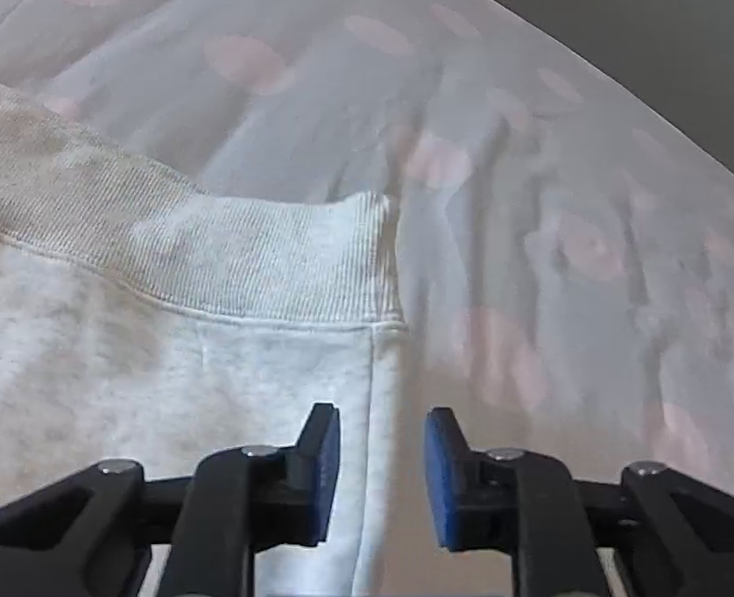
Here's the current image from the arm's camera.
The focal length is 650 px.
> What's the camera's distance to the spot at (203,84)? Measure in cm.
42.0
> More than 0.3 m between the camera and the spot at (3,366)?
No
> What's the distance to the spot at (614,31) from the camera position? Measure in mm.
1508
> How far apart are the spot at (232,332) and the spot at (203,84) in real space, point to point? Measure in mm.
249
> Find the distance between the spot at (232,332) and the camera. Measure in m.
0.237
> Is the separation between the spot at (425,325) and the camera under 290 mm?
No
